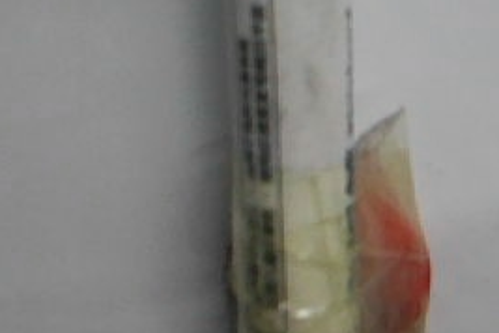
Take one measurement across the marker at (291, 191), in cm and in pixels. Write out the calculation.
True size ≈ 1.5 cm
Opposite edges: (233, 193), (351, 190)
Size in pixels = √((351 − 233)² + (193 − 190)²) = 118 px
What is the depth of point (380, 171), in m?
0.128
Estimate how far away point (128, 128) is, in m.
0.131
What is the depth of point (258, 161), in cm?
11.1
